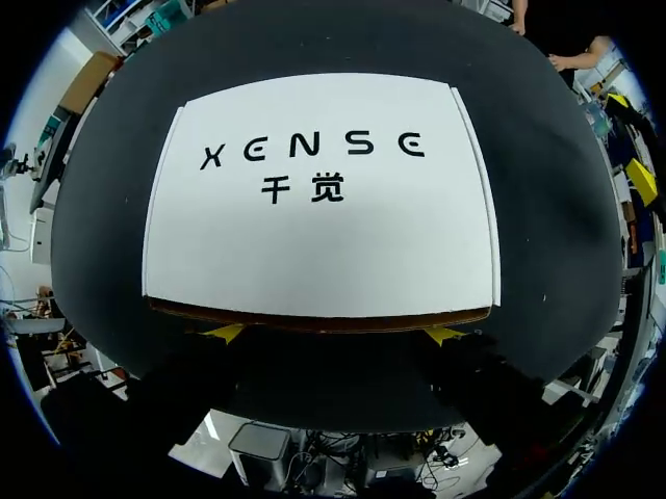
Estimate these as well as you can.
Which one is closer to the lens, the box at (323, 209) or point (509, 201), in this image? the box at (323, 209)
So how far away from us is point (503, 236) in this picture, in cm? 12.7cm
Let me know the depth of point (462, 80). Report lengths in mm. 147mm
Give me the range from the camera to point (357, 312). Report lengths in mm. 81mm
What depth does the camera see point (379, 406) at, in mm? 118mm
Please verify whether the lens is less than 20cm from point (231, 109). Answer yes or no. yes
